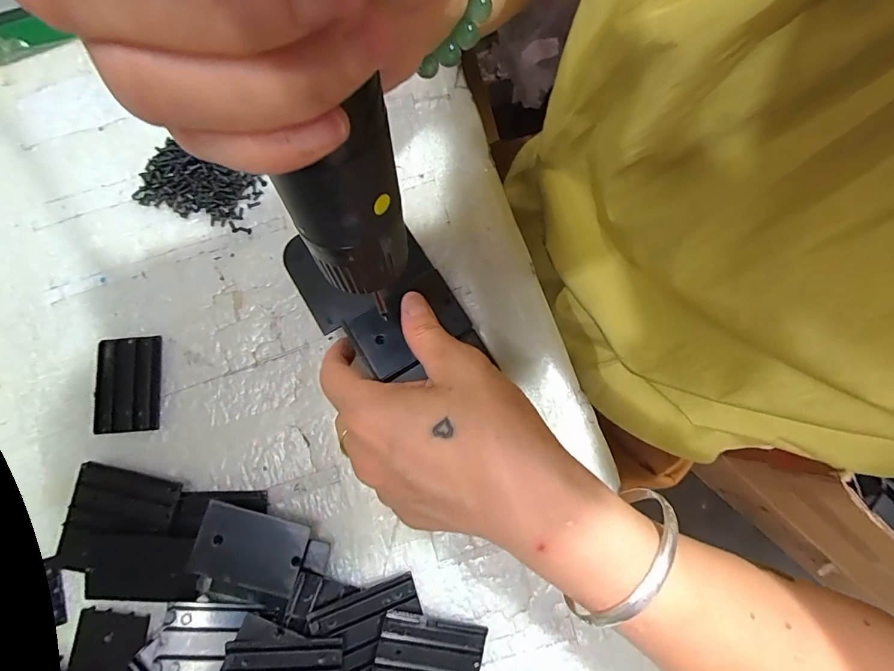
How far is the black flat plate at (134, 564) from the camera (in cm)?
23.2
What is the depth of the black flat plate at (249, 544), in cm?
22.9
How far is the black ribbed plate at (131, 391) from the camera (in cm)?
25.8
